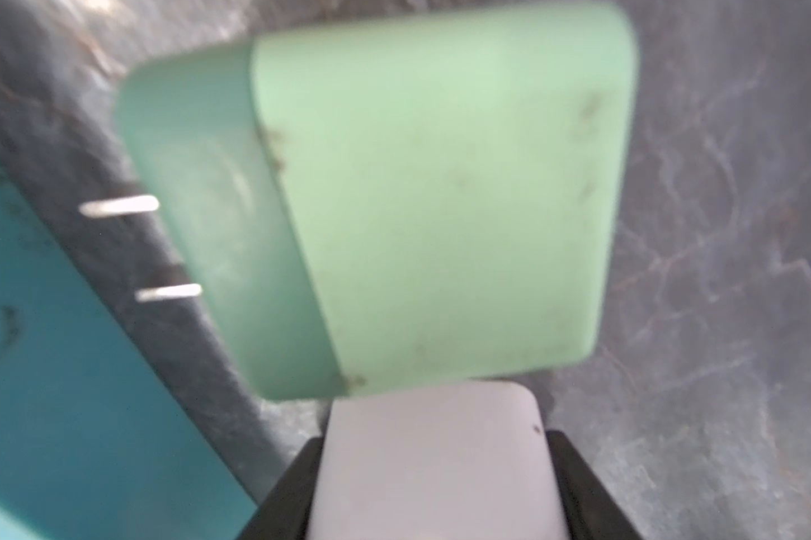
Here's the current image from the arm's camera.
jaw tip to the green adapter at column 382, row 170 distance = 0.084 meters
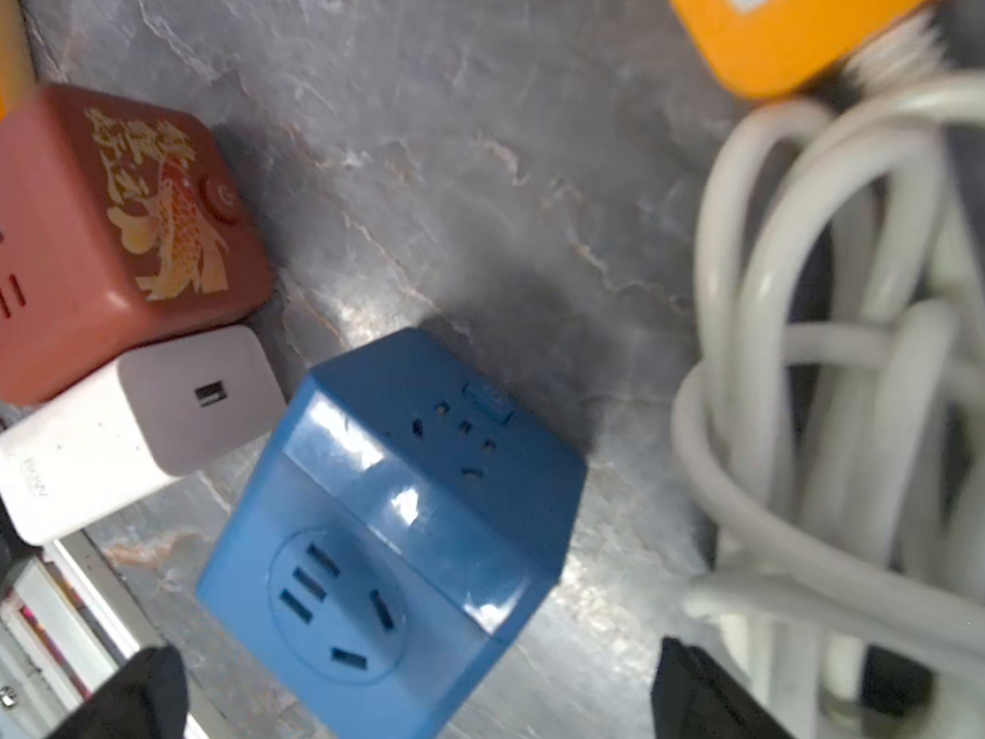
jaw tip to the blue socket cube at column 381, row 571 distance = 0.022 meters
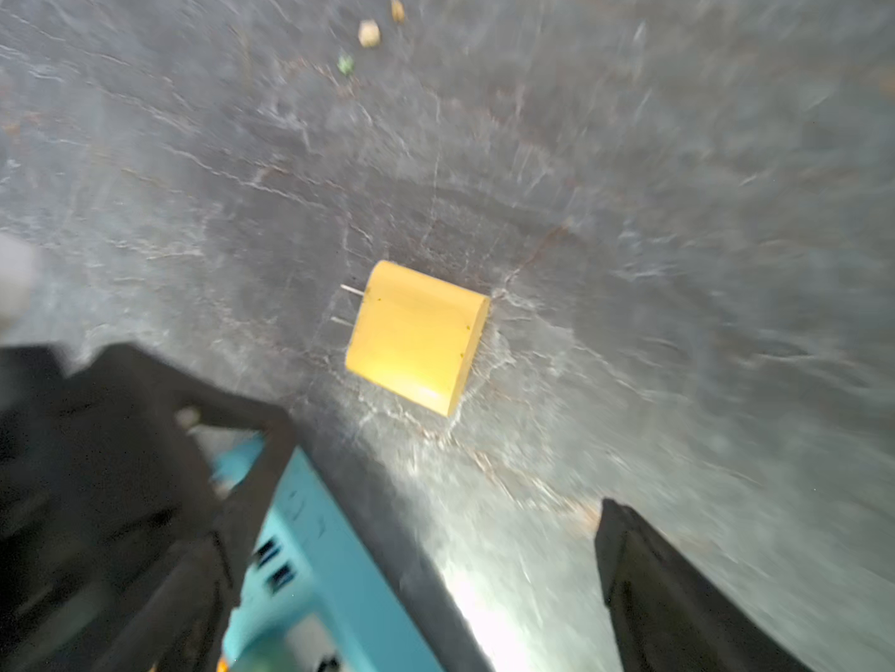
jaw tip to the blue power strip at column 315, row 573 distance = 0.062 meters
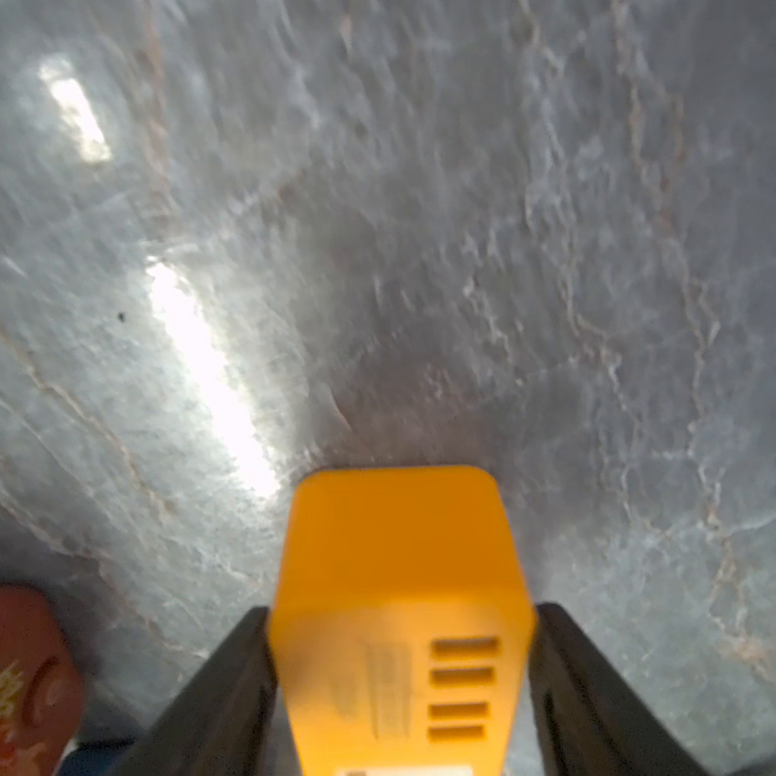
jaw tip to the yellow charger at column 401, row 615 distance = 0.022 meters
